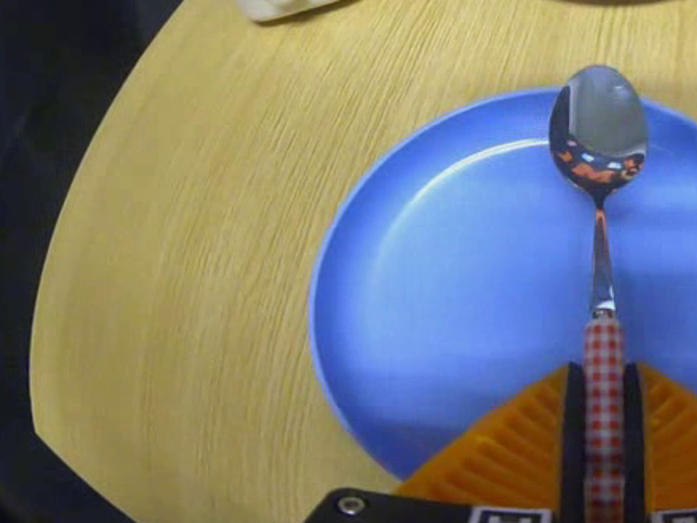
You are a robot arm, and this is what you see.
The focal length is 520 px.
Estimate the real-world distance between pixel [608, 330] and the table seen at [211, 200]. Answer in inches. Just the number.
10.4
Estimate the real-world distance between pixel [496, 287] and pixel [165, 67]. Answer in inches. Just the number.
14.6
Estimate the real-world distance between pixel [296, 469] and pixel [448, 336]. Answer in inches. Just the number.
4.8
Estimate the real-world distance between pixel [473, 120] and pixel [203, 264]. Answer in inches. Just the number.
7.7
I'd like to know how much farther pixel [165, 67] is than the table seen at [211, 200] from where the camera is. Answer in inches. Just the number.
3.6
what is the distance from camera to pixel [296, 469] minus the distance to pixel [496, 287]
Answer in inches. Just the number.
1.4
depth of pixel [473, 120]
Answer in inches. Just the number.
8.9
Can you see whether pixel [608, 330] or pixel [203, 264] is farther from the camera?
pixel [203, 264]
